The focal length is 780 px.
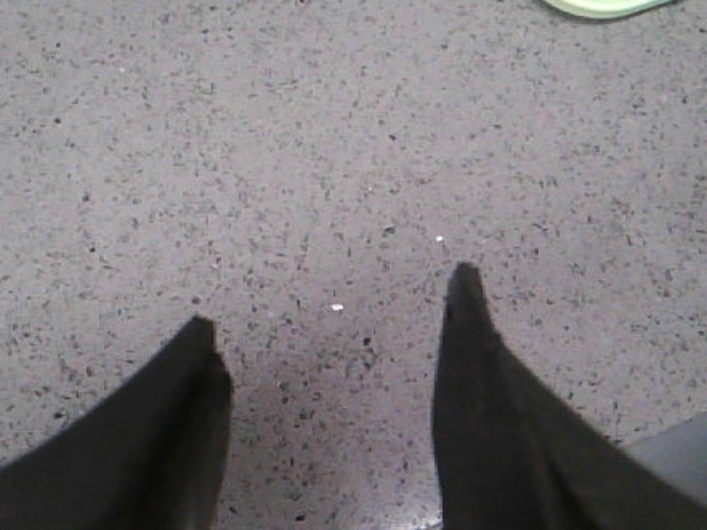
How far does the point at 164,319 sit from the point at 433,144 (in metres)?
0.118

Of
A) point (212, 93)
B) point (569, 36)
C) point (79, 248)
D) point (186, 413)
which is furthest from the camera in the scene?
point (569, 36)

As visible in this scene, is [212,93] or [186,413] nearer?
[186,413]

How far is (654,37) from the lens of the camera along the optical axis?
321mm

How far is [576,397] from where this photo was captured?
0.898 feet

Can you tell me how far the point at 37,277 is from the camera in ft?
0.885

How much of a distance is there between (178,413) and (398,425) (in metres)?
0.181

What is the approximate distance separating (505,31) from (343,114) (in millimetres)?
78

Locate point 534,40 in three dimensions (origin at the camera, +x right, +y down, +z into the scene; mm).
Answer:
(74, -92, 316)

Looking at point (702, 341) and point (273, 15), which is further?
point (273, 15)

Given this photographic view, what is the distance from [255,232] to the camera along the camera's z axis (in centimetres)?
28.2

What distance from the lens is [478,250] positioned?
28.7 cm

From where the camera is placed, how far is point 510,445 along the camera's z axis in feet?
0.304

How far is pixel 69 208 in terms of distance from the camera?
0.278m

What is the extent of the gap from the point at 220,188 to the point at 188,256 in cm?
2.8

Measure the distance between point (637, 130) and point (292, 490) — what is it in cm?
18.7

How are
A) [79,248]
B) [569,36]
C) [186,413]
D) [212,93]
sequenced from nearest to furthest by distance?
[186,413]
[79,248]
[212,93]
[569,36]

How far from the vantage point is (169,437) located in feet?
0.292

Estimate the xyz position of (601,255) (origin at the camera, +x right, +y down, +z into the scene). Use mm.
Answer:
(91, -4, 290)

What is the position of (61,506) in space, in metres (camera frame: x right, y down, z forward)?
(-0.026, 0.021, 0.072)

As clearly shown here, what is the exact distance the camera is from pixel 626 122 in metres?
0.308

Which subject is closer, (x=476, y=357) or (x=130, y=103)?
(x=476, y=357)

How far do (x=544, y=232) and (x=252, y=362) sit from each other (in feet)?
0.380
